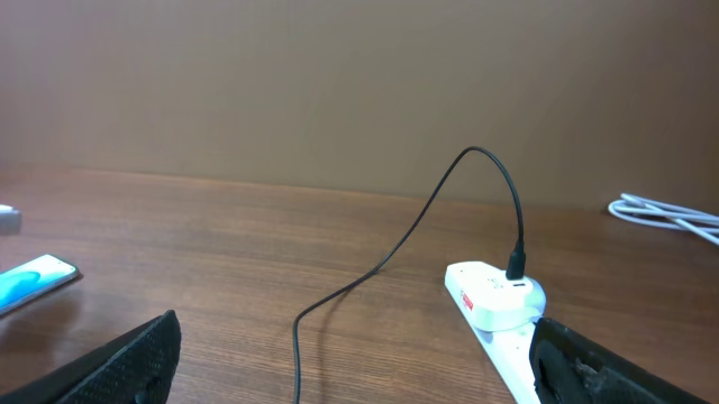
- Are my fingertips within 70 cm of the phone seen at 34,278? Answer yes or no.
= yes
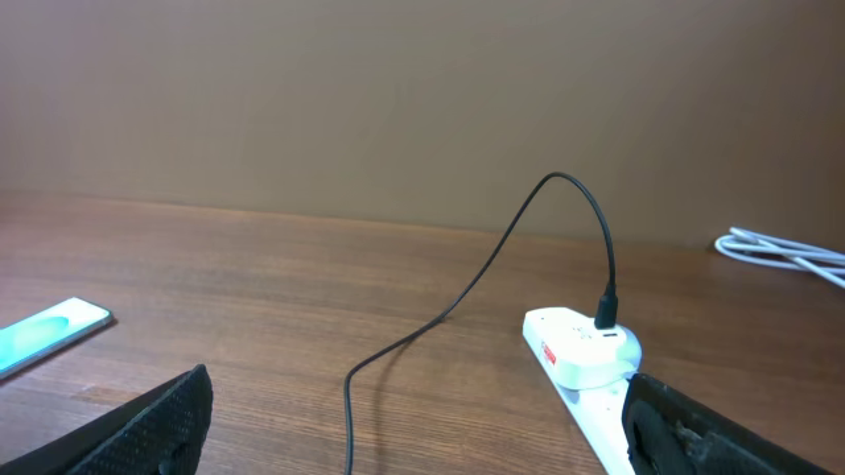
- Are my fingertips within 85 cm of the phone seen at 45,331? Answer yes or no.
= yes
